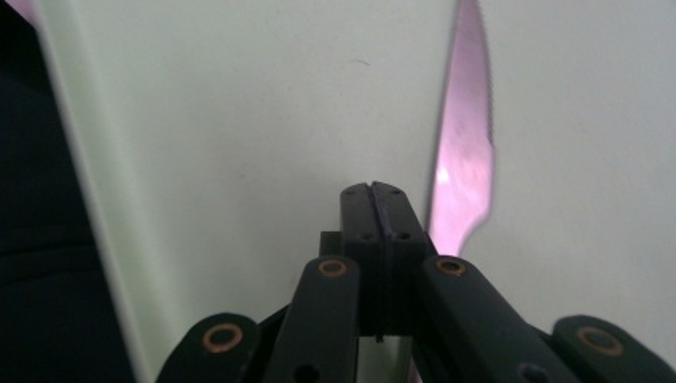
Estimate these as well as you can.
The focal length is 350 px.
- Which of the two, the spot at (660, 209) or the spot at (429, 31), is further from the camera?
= spot at (429, 31)
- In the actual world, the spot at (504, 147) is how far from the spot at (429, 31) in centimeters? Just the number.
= 5.7
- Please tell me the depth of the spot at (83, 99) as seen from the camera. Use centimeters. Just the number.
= 16.8
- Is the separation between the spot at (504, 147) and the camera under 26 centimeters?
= yes
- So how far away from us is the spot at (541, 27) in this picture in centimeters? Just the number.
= 13.5
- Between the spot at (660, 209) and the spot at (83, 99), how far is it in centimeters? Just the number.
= 24.5
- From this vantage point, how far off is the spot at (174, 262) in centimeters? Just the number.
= 14.8
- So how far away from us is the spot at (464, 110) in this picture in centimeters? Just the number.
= 13.5
